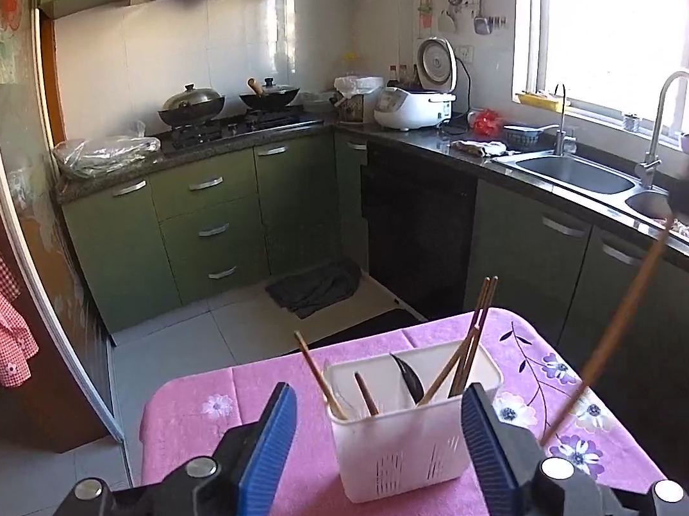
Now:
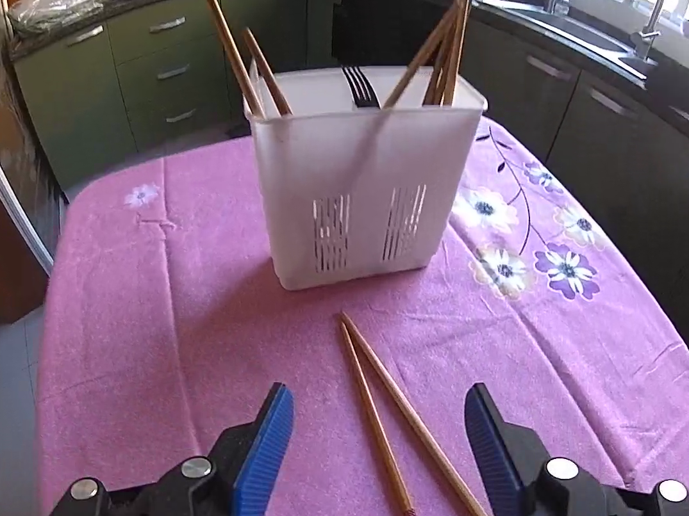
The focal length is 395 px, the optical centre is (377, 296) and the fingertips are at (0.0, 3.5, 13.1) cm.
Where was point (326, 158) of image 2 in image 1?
[386, 435]
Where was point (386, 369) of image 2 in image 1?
out of view
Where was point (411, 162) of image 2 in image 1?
[447, 426]
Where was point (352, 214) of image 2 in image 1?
[404, 460]
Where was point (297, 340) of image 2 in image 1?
out of view
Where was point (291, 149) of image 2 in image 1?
[361, 434]
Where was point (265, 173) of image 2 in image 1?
[341, 446]
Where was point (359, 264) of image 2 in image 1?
[409, 484]
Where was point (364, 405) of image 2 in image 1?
out of view
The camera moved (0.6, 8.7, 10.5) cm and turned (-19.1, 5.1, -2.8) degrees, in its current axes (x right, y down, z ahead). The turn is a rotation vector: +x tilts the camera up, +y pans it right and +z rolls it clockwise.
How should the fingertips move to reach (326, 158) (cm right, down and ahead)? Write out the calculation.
In image 1: (386, 435)
Lens distortion: too large to triangulate
Depth by eye: about 21.7 cm
Right of the camera: about -2.9 cm
Down from the camera: about -7.9 cm
Offset = (right, down, depth) - fingertips = (-2.9, -7.9, 21.7) - (0.0, 3.5, 13.1) = (-2.9, -11.4, 8.6) cm
Between the fingers? no
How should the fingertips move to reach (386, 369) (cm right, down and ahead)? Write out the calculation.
In image 1: out of view, so can't triangulate
Depth by eye: about 27.9 cm
Right of the camera: about 0.7 cm
Down from the camera: about 5.3 cm
Offset = (right, down, depth) - fingertips = (0.7, 5.3, 27.9) - (0.0, 3.5, 13.1) = (0.7, 1.8, 14.8) cm
Between the fingers? no
